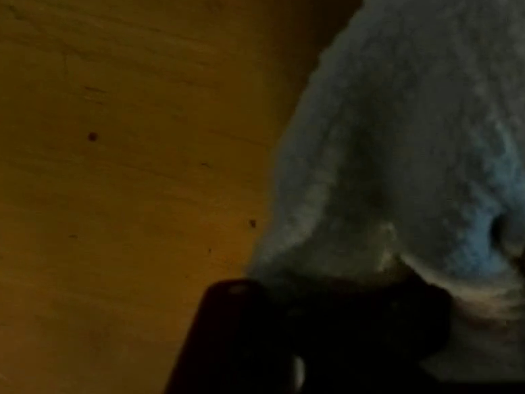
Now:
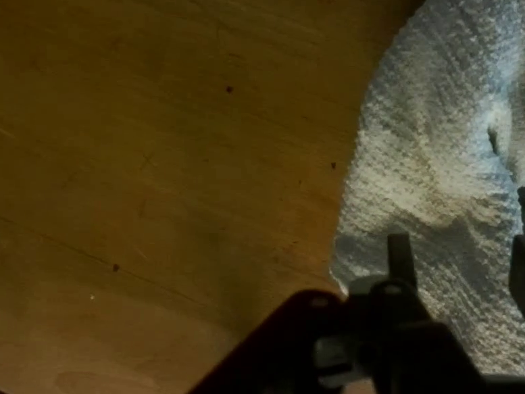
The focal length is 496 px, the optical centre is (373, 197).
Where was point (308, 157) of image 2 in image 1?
[216, 216]
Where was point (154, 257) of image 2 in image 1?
[15, 374]
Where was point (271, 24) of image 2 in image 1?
[141, 42]
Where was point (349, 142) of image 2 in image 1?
[270, 192]
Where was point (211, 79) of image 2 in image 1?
[63, 125]
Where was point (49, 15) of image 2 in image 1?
out of view
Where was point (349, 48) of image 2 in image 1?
[255, 67]
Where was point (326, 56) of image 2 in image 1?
[223, 80]
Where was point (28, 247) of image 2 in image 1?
out of view
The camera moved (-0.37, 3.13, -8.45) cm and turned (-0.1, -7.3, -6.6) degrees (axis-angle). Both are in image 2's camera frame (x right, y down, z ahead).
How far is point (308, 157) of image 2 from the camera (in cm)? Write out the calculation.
Match in image 1: (216, 216)
Lens distortion: small
With the camera's turn undone = (216, 216) rotated by (0.1, 7.3, 6.6) degrees = (282, 201)
Parallax in y = 201 - 157 = 44 px
Pixels from centre = 201 - 197 = 4 px
Depth = (focal length × move down - pixels from centre × move ahead) / parallax = (496 × 3.13 - 4 × (-8.45)) / 44 = (1552.48 - (-33.8)) / 44 = 1586.28 / 44 = 36.1 cm
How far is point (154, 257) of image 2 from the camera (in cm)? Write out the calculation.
Match in image 1: (15, 374)
Lens distortion: small
With the camera's turn undone = (15, 374) rotated by (0.1, 7.3, 6.6) degrees = (88, 324)
Parallax in y = 324 - 257 = 67 px
Pixels from centre = 324 - 197 = 127 px
Depth = (focal length × move down - pixels from centre × move ahead) / parallax = (496 × 3.13 - 127 × (-8.45)) / 67 = (1552.48 - (-1073.15)) / 67 = 2625.63 / 67 = 39.2 cm
